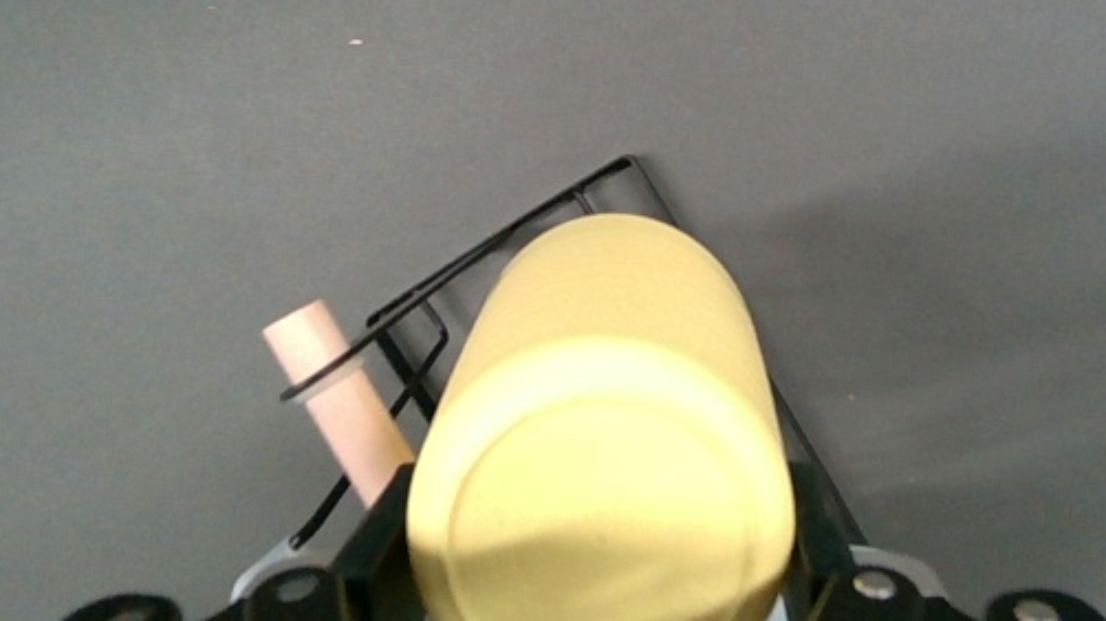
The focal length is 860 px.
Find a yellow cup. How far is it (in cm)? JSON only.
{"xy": [600, 514], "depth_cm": 12.7}
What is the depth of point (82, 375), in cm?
36.3
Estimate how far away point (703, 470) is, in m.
0.13
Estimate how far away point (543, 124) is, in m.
0.34
